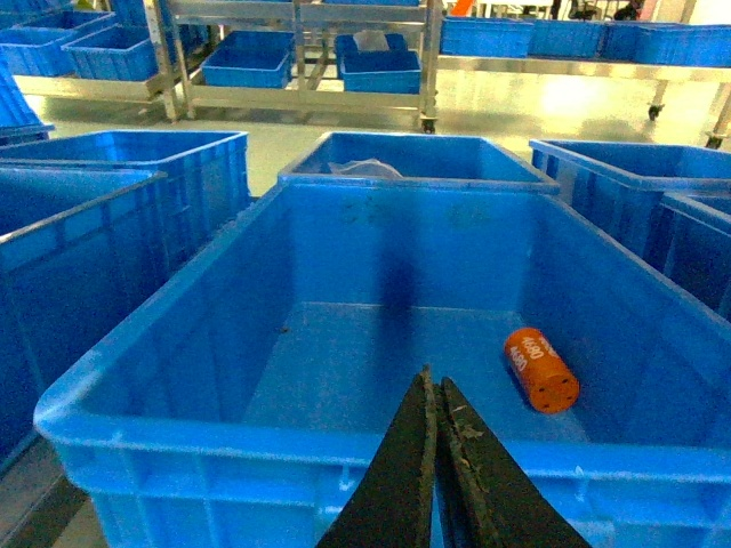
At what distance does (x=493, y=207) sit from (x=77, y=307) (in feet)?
1.464

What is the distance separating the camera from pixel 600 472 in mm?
149

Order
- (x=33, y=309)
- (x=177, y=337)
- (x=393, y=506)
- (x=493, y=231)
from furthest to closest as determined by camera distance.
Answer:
(x=493, y=231) > (x=33, y=309) > (x=177, y=337) > (x=393, y=506)

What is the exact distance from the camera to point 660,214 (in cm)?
56.9

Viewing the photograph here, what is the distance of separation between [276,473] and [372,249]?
41.6 centimetres

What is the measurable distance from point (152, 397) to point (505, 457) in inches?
8.20

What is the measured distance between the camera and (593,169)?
687mm

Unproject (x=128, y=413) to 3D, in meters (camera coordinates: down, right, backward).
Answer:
(0.060, -0.112, -0.209)

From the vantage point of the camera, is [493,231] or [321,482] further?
[493,231]

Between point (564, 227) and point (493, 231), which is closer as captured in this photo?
point (564, 227)

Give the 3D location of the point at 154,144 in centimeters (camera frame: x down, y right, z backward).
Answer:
(-30.1, -47.2, -98.3)

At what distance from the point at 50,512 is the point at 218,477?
22.7cm

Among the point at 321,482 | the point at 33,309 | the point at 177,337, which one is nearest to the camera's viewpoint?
the point at 321,482

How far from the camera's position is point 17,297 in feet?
1.137

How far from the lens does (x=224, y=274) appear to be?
331mm

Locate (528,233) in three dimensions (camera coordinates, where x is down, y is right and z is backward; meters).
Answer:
(-0.060, 0.187, -0.549)

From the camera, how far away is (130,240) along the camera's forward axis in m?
0.503

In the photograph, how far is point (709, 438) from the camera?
0.808ft

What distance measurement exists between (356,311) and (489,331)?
0.537ft

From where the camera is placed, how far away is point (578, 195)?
75.9 cm

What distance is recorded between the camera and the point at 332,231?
555 millimetres

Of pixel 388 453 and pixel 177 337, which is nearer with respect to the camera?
pixel 388 453

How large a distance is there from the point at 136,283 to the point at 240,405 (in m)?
0.230
